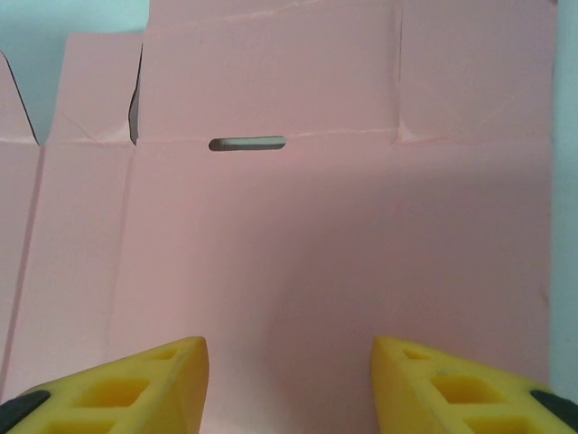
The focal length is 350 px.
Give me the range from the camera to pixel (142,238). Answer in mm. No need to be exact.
Roughly 122 mm.
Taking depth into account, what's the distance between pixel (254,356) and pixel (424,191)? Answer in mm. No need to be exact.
It's about 66 mm.
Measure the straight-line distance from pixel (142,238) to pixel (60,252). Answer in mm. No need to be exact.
It's about 41 mm.
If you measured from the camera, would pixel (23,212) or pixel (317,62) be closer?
Should be pixel (317,62).
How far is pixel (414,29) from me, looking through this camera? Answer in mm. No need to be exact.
103 mm or so.
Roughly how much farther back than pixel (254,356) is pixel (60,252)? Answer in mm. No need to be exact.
It's 35 mm deeper.
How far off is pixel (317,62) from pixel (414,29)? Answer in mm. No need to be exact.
Around 30 mm, point to point.
